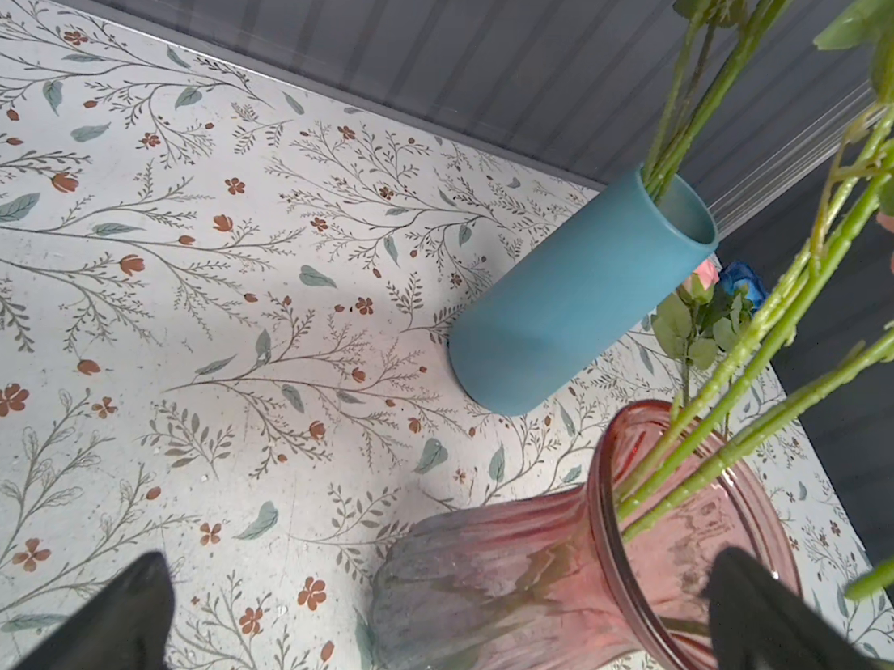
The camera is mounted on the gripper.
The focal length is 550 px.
Question: To be centred horizontally in the shot, must the blue vase located at (593, 280) move to the right or to the left?
Options: right | left
Answer: left

Question: Does the blue vase located at (593, 280) stay within the width that fits between gripper fingers opened to 0.042 m?
Options: Yes | No
Answer: No

Question: Direction in the image for moving the pink vase located at (517, 597) to the blue vase located at (593, 280)? Answer up or down.
Options: down | up
Answer: up

